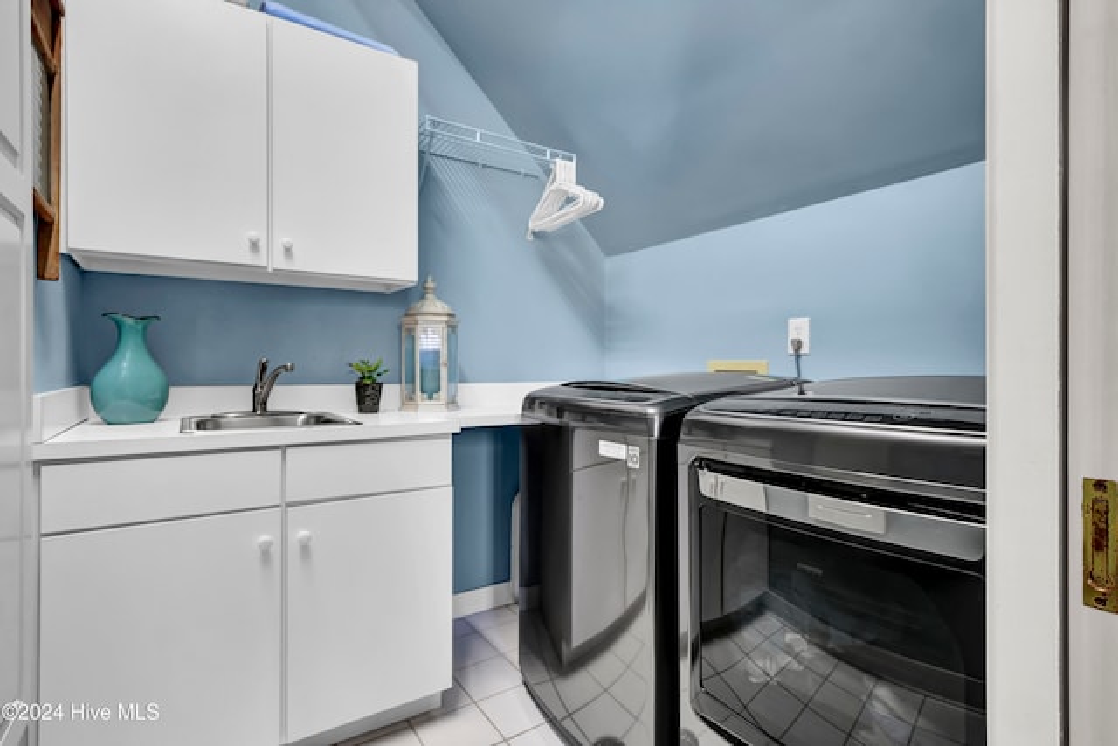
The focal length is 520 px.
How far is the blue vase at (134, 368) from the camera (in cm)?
148.2
